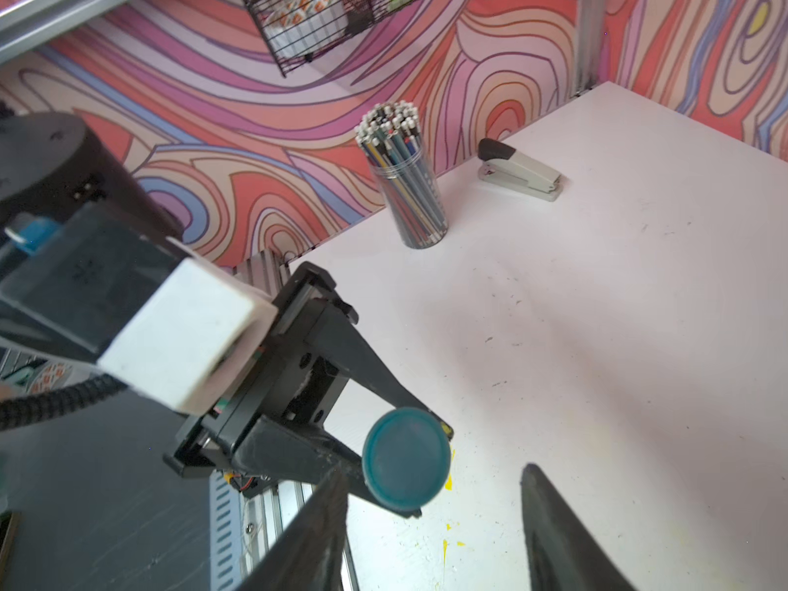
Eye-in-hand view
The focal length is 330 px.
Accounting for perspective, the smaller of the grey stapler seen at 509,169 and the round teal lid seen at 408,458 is the round teal lid.
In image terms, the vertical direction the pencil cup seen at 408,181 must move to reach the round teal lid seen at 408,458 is down.
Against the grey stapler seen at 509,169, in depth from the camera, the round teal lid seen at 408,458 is closer.
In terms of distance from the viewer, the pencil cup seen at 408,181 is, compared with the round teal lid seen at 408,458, farther.
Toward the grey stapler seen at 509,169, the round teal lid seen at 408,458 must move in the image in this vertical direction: up.
